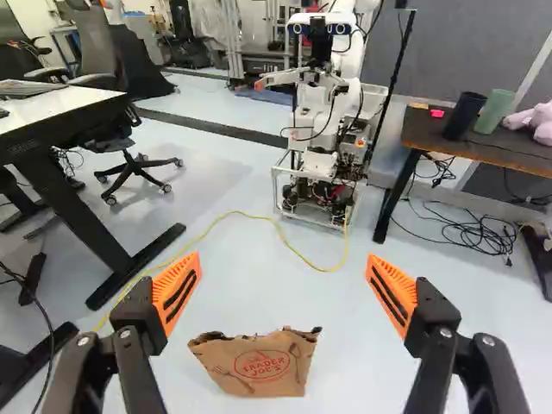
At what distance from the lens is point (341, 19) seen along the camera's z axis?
0.538 m

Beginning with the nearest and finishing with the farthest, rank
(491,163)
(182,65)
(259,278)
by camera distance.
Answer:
(491,163) < (259,278) < (182,65)

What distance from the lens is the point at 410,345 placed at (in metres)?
0.119

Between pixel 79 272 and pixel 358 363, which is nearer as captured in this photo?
pixel 358 363

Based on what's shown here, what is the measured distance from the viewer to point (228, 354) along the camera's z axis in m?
0.617

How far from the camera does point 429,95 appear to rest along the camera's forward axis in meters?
1.186

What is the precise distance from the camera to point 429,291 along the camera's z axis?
0.130 m

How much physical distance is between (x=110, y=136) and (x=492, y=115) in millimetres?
2094

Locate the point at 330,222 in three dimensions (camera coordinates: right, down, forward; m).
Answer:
(0.288, 0.038, 1.257)

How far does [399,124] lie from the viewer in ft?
4.365

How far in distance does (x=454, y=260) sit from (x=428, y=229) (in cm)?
23.5

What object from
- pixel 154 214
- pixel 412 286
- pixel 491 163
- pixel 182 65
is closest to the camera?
pixel 412 286

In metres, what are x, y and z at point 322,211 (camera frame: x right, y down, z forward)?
(0.249, -0.026, 1.330)

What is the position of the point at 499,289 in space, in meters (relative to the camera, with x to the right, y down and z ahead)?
(1.109, 0.376, 1.030)

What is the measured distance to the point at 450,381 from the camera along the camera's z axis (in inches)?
3.37

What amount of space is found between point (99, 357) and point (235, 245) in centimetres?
116.3

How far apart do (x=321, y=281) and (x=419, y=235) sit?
0.735 metres

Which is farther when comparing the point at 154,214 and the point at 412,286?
the point at 154,214

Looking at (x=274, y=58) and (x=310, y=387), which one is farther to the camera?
(x=274, y=58)

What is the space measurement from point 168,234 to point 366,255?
118.3cm

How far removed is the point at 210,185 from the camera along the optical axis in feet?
5.533

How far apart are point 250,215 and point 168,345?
32.64 inches

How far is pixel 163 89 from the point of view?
352.2 cm
